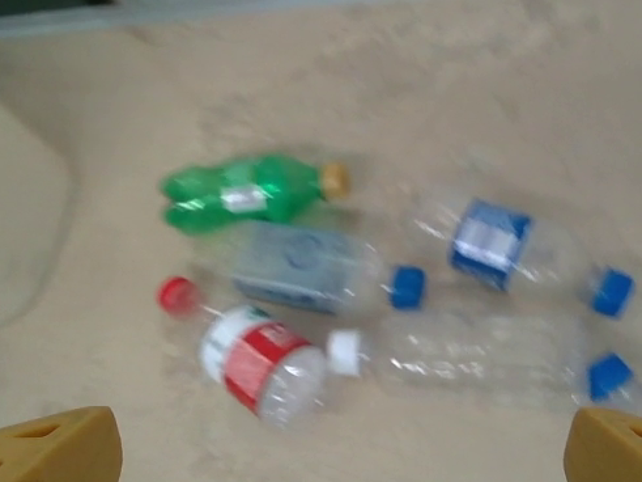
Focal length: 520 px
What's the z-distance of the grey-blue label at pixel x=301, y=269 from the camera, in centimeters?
Roughly 37.5 cm from the viewpoint.
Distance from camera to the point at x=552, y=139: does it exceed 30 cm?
yes
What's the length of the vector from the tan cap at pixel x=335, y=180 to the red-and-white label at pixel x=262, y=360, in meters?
About 0.155 m apart.
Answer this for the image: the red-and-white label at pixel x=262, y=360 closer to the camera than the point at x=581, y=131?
yes
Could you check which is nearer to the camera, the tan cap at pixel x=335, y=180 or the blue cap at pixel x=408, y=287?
Closer: the blue cap
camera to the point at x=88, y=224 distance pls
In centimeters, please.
The point at x=88, y=224 sits about 53.8 cm away.
